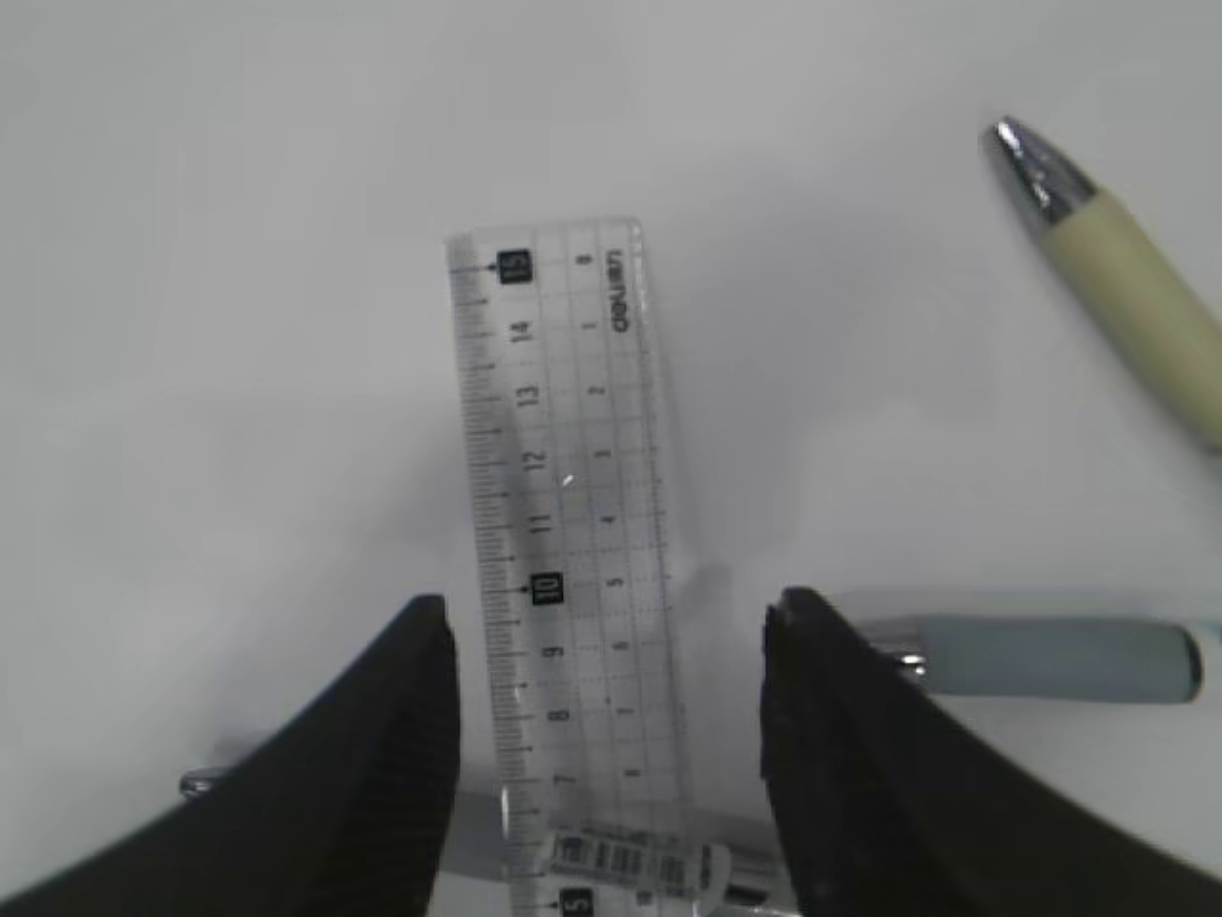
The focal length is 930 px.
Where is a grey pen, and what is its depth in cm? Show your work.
Pixel: (1041, 656)
Edges: (1030, 697), (1031, 618)
Span in the image = √((1031 − 1030)² + (697 − 618)²) = 79 px
Real span ≈ 1.2 cm
Distance = focal length × real span ÷ span in the image = 930 × 1.2 ÷ 79 = 14.1 cm
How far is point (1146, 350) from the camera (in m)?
0.132
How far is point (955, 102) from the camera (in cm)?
13.9
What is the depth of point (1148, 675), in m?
0.139
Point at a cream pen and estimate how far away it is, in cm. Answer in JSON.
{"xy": [1127, 287], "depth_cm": 13.1}
